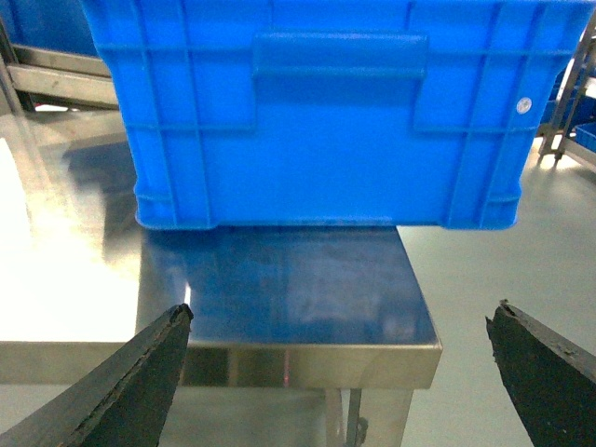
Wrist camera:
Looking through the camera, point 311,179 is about 29 cm away.
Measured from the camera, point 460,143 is 28 cm away.
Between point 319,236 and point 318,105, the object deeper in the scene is point 319,236.
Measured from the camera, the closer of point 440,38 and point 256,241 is point 440,38.
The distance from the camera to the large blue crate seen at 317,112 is 26 cm.
